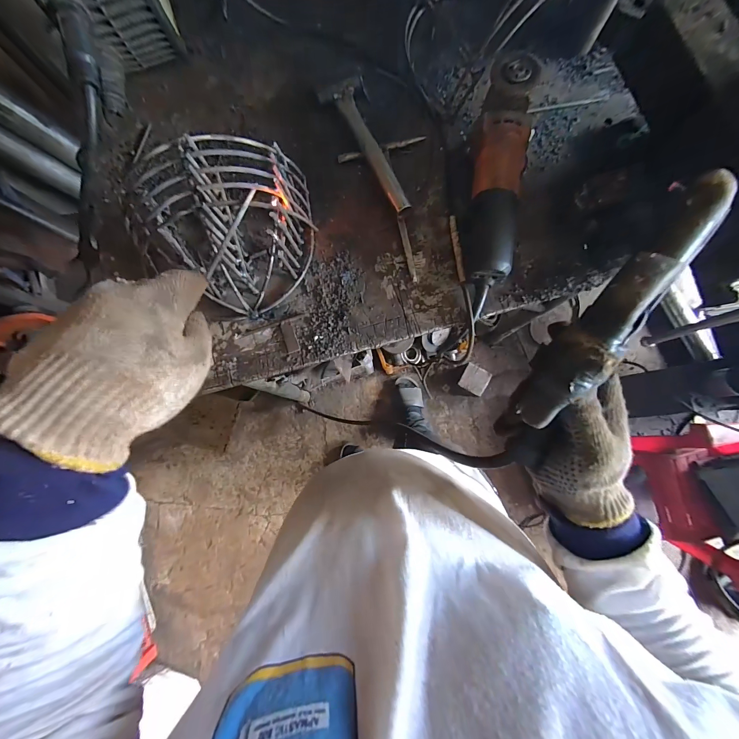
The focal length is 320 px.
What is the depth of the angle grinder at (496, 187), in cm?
42.1
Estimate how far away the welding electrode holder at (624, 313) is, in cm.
20.2
